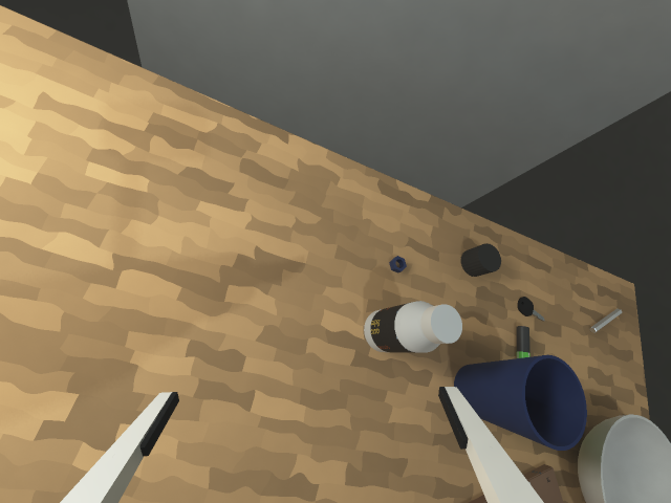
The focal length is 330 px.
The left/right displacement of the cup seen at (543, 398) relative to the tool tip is 0.218 metres right.
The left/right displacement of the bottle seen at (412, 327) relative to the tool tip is 0.076 metres right.
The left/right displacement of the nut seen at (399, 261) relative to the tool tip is 0.089 metres right.
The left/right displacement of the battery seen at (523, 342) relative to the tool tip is 0.242 metres right.
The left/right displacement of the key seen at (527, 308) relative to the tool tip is 0.265 metres right.
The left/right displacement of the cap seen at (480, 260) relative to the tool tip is 0.185 metres right.
